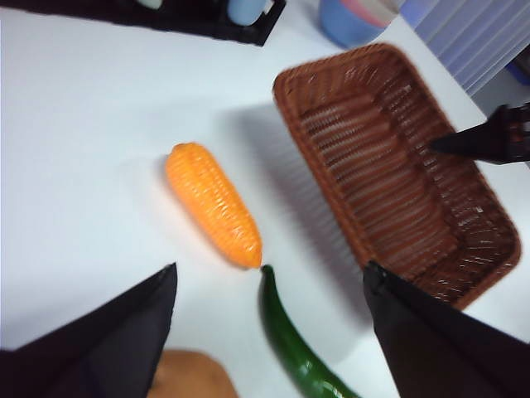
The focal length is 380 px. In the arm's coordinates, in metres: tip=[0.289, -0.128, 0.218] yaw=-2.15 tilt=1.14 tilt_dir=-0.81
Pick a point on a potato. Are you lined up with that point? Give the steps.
Potato: pixel (191, 377)
Spot straight below the gripper: (169, 379)
Error right in the image: about 0.014 m
Error up in the image: about 0.003 m
Image right, in the arm's axes = (cos(yaw), sin(yaw)) = (cos(-2.15), sin(-2.15)) = (-0.547, -0.837)
Image up, in the arm's axes = (-sin(yaw), cos(yaw)) = (0.837, -0.547)
Move = error right * image right + error up * image up = 0.014 * (-0.547, -0.837) + 0.003 * (0.837, -0.547) = (-0.005, -0.013) m
New position = tip + move = (0.289, -0.128) + (-0.005, -0.013) = (0.284, -0.141) m
Length of the move = sqrt((-0.005)^2 + (-0.013)^2) = 0.014 m
Lined up (within 0.02 m)? 0.014 < 0.02, so yes
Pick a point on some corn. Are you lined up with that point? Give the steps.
Corn: pixel (214, 201)
Spot straight below the gripper: (169, 379)
Error right in the image: about 0.015 m
Error up in the image: about 0.152 m
Image right, in the arm's axes = (cos(yaw), sin(yaw)) = (cos(-2.15), sin(-2.15)) = (-0.547, -0.837)
Image up, in the arm's axes = (-sin(yaw), cos(yaw)) = (0.837, -0.547)
Move = error right * image right + error up * image up = 0.015 * (-0.547, -0.837) + 0.152 * (0.837, -0.547) = (0.119, -0.096) m
New position = tip + move = (0.289, -0.128) + (0.119, -0.096) = (0.408, -0.224) m
Length of the move = sqrt(0.119^2 + (-0.096)^2) = 0.153 m
Lined up (within 0.02 m)? 0.153 >= 0.02, so no
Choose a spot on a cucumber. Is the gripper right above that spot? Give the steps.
Cucumber: pixel (294, 340)
Spot straight below the gripper: (169, 379)
Error right in the image: about 0.106 m
Error up in the image: about 0.053 m
Image right, in the arm's axes = (cos(yaw), sin(yaw)) = (cos(-2.15), sin(-2.15)) = (-0.547, -0.837)
Image up, in the arm's axes = (-sin(yaw), cos(yaw)) = (0.837, -0.547)
Move = error right * image right + error up * image up = 0.106 * (-0.547, -0.837) + 0.053 * (0.837, -0.547) = (-0.014, -0.118) m
New position = tip + move = (0.289, -0.128) + (-0.014, -0.118) = (0.275, -0.246) m
Length of the move = sqrt((-0.014)^2 + (-0.118)^2) = 0.119 m
Lined up (within 0.02 m)? 0.119 >= 0.02, so no
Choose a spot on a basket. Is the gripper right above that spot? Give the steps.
Basket: pixel (397, 182)
Spot straight below the gripper: (169, 379)
Error right in the image: about 0.239 m
Error up in the image: about 0.258 m
Image right, in the arm's axes = (cos(yaw), sin(yaw)) = (cos(-2.15), sin(-2.15)) = (-0.547, -0.837)
Image up, in the arm's axes = (-sin(yaw), cos(yaw)) = (0.837, -0.547)
Move = error right * image right + error up * image up = 0.239 * (-0.547, -0.837) + 0.258 * (0.837, -0.547) = (0.085, -0.341) m
New position = tip + move = (0.289, -0.128) + (0.085, -0.341) = (0.374, -0.469) m
Length of the move = sqrt(0.085^2 + (-0.341)^2) = 0.351 m
Lined up (within 0.02 m)? 0.351 >= 0.02, so no
